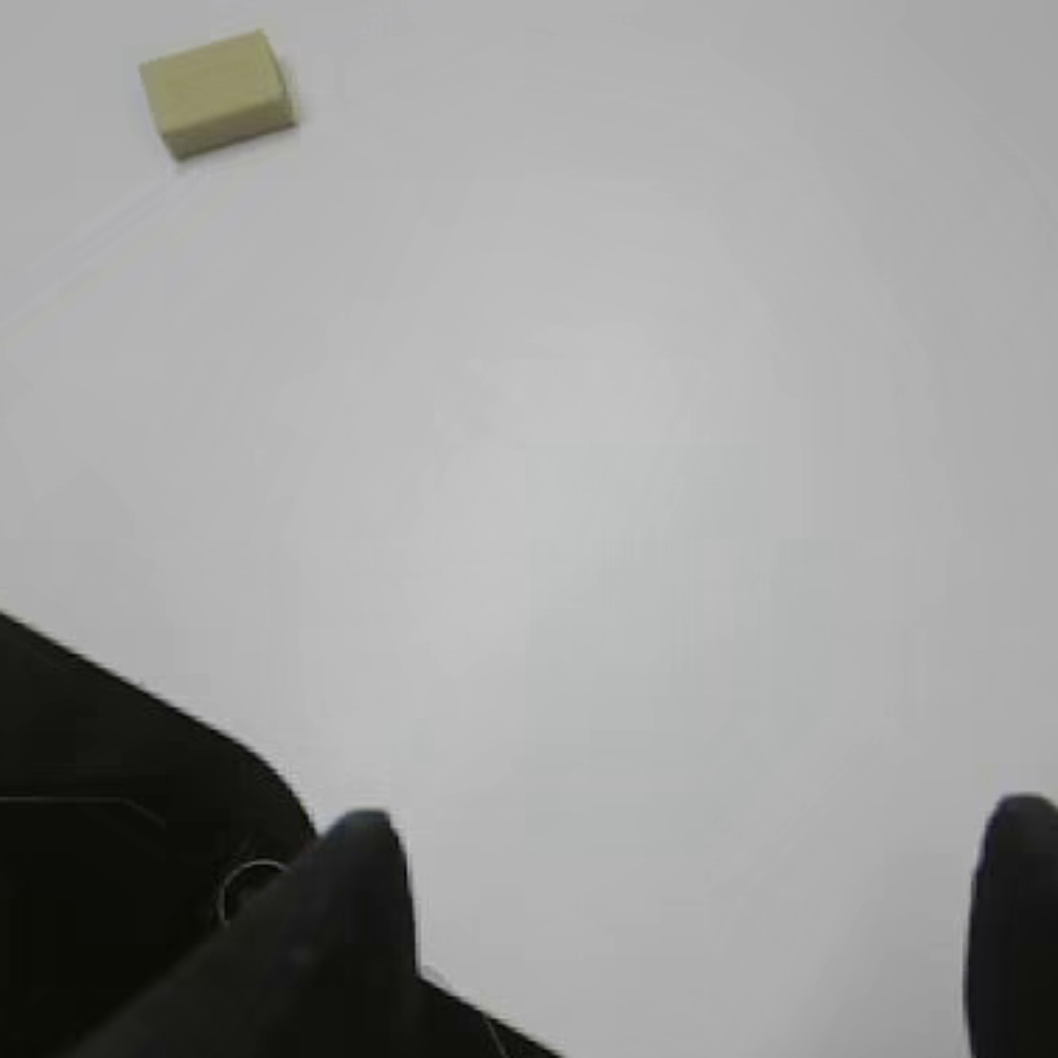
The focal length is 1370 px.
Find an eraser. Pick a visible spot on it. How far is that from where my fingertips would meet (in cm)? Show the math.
Where the fingertips would meet: at (696, 910), depth ≈ 12.1 cm
Eraser: at (220, 91), depth ≈ 33.3 cm
Forward = object depth - fingertip depth = 33.3 - 12.1 = 21.2 cm
Right of the fingertips ≈ -11.6 cm
Down from the fingertips ≈ -15.3 cm
Distance = √(forward² + right² + down²) = √(21.2² + (-11.6)² + (-15.3)²) = 28.6 cm
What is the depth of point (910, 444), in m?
0.322
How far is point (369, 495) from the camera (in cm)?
31.8
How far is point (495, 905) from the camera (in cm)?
29.4
